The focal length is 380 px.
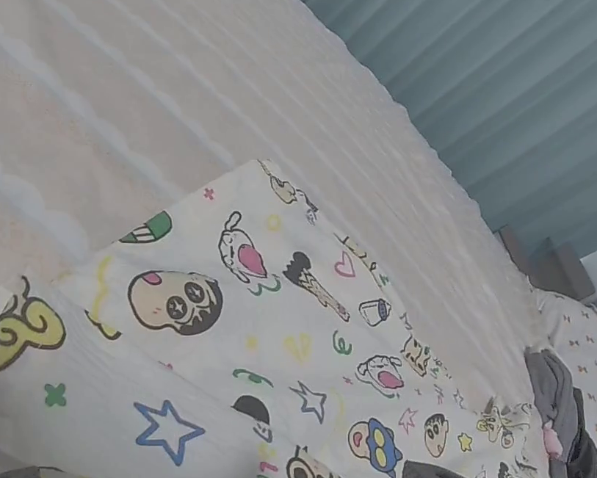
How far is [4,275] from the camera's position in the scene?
0.404ft

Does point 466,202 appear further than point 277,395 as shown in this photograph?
Yes

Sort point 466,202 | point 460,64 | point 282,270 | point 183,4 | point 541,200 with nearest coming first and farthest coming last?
point 282,270, point 183,4, point 466,202, point 460,64, point 541,200

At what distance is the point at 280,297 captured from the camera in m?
0.231

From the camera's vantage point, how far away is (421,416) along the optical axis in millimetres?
298

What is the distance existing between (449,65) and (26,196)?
145.7 cm

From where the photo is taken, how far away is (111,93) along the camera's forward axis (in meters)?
0.233

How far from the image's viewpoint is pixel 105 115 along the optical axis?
21.7cm

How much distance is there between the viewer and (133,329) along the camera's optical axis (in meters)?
0.147

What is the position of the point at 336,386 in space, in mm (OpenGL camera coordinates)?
(26, -92, -231)

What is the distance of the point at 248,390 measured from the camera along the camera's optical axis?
0.568ft

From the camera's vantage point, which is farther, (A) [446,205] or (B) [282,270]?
(A) [446,205]

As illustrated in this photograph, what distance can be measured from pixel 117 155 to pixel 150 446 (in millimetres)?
167

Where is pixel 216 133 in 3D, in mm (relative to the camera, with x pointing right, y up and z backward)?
(-64, 87, -301)

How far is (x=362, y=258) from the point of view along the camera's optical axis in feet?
1.091

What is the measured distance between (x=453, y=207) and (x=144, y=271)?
882mm

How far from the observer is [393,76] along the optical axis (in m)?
1.342

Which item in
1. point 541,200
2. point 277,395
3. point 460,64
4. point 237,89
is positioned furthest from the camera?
point 541,200

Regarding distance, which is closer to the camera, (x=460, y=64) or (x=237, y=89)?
(x=237, y=89)

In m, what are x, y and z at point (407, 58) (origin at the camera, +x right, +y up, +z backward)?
(0.395, 0.632, -1.300)

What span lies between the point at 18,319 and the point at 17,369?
1.5 cm

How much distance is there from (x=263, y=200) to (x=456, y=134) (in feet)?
4.554

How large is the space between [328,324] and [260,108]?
0.801 feet
